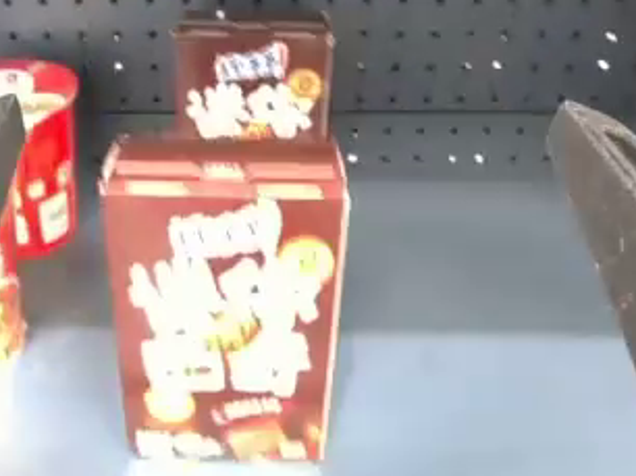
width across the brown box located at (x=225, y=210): 3 inches
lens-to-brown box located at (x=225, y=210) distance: 10 inches
